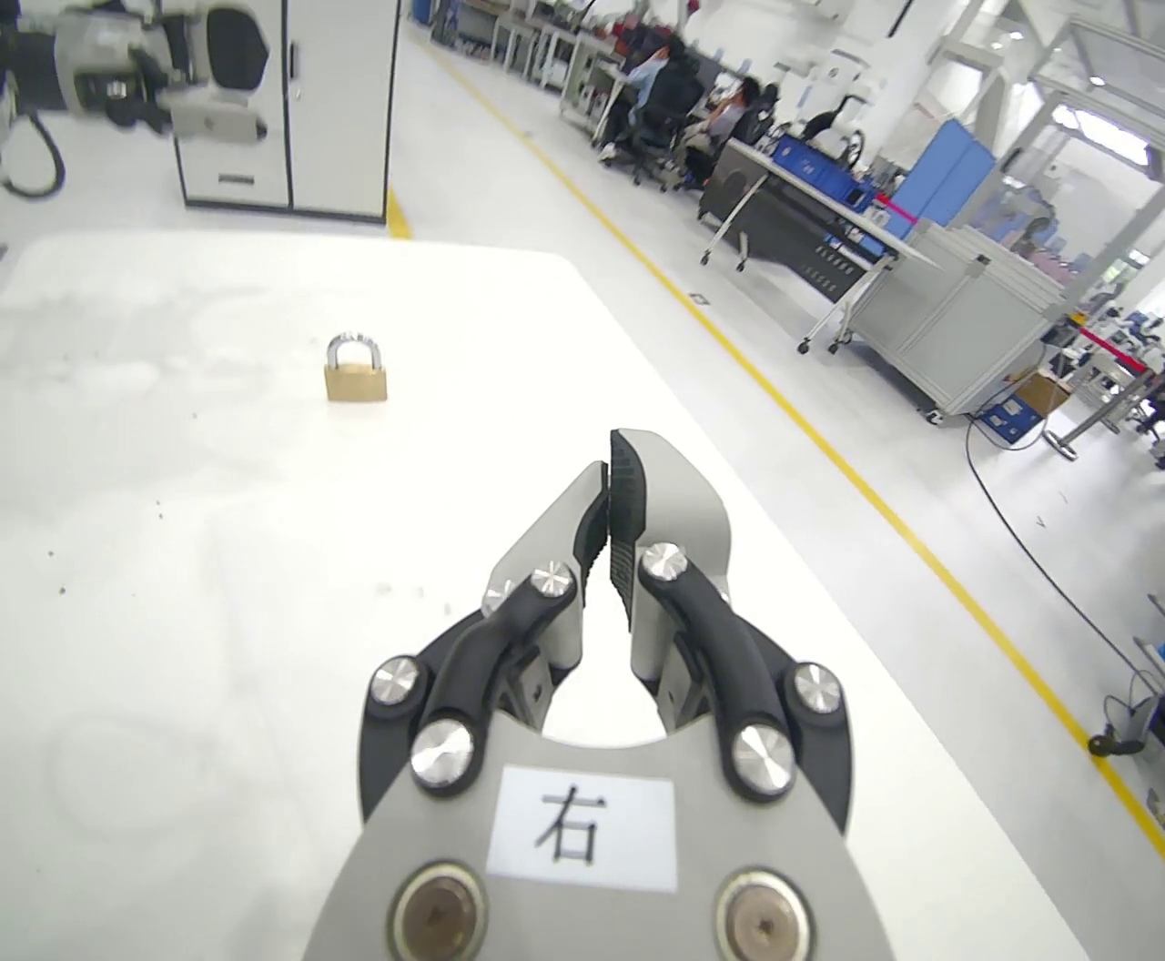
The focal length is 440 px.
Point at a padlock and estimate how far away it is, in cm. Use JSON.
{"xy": [349, 381], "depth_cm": 34.9}
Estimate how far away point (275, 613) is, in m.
0.238
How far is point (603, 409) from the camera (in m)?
0.444
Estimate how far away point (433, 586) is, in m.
0.276
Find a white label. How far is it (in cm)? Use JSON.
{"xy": [560, 825], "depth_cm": 5.0}
